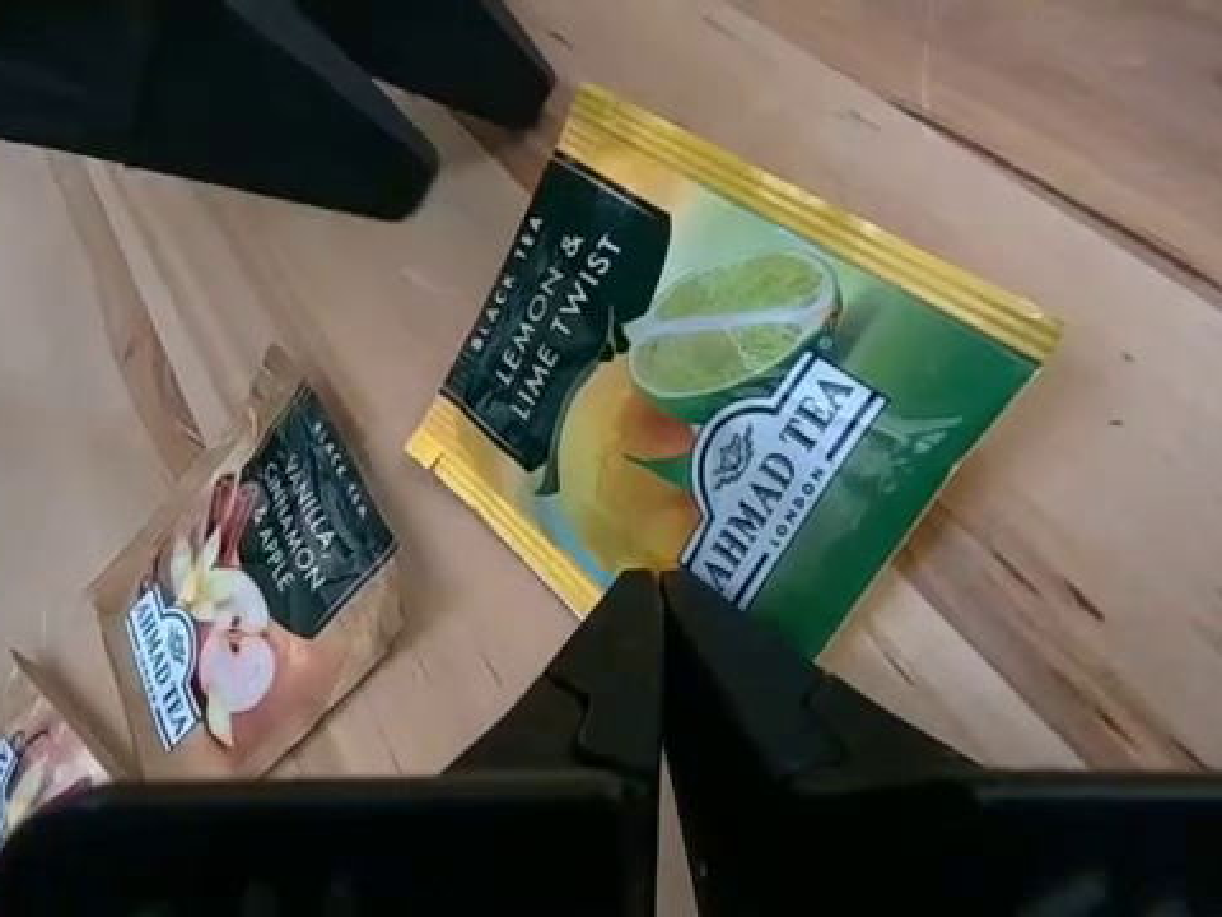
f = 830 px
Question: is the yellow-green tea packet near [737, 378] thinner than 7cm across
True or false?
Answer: true

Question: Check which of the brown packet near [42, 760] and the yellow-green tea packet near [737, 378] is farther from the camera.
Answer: the brown packet

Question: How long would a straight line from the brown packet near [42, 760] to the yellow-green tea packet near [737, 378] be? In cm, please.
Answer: 14.7cm

